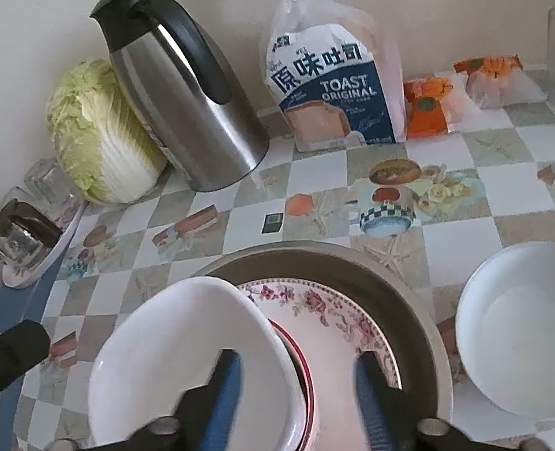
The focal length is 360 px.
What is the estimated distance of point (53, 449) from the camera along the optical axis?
5.8cm

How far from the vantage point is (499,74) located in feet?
1.09

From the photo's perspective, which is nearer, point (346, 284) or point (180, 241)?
point (346, 284)

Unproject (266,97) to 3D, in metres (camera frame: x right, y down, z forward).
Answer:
(-0.018, -0.195, 0.513)

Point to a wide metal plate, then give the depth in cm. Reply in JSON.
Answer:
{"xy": [426, 338], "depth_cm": 18.1}

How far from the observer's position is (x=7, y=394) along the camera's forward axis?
1.232 feet

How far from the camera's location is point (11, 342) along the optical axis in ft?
0.36

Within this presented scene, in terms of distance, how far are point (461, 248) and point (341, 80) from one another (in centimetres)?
19.3

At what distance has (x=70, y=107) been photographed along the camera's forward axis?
367mm

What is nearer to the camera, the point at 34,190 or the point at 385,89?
the point at 385,89

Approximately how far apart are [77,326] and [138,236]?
0.15 meters

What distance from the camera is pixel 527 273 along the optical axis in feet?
0.63

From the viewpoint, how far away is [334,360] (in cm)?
21.9

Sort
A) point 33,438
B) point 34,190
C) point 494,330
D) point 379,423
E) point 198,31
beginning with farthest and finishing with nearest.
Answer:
point 34,190 → point 33,438 → point 198,31 → point 494,330 → point 379,423

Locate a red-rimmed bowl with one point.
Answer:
(304, 378)

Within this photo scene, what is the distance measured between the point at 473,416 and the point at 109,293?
410 millimetres

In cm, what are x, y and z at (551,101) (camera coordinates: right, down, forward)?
(33.3, -16.6, 32.3)

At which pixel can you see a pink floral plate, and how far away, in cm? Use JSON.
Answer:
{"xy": [328, 309], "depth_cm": 23.1}

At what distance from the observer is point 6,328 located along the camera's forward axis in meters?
0.48

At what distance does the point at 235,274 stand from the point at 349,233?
0.12 meters

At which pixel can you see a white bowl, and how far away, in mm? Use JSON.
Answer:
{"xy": [172, 354], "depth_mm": 177}
